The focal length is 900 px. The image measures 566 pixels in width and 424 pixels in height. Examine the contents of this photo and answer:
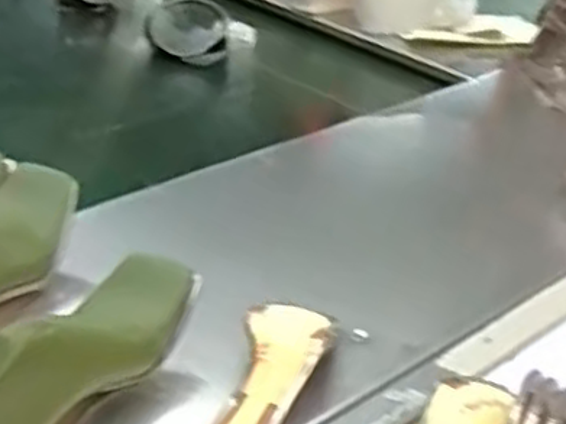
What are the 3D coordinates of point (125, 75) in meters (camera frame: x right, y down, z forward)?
(-0.305, -0.262, 1.846)

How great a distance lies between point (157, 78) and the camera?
4.768 ft

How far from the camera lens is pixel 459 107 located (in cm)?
135.2

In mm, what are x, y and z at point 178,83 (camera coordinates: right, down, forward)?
(-160, -197, 1458)

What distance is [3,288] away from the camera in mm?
759

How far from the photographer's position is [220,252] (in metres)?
1.174

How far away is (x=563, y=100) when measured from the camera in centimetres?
121.7

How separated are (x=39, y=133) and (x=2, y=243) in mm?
525

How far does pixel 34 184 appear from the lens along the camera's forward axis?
87.0 cm

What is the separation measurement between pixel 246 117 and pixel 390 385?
840 mm

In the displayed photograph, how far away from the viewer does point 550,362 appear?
2.425 ft

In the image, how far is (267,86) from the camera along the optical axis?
148.5cm

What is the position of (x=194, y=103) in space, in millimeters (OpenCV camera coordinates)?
(-137, -168, 1475)

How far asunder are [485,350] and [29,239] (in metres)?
0.390

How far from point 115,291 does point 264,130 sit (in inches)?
32.07

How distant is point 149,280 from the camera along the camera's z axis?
719 mm
